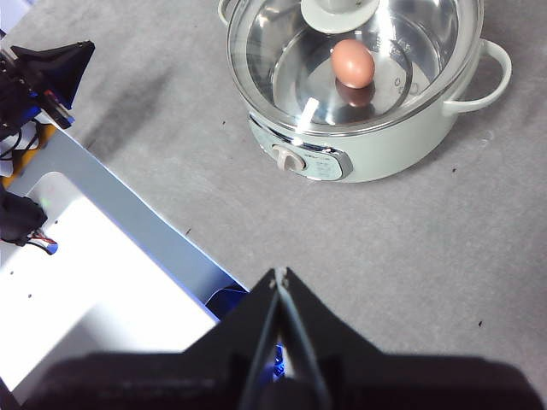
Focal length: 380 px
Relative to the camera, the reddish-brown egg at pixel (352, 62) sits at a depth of 423 mm.
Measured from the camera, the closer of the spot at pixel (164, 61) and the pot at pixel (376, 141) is the pot at pixel (376, 141).
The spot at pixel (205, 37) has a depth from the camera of 591 mm.
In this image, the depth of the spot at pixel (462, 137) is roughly 451 mm.
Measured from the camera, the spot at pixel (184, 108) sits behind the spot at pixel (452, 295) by 158 mm.
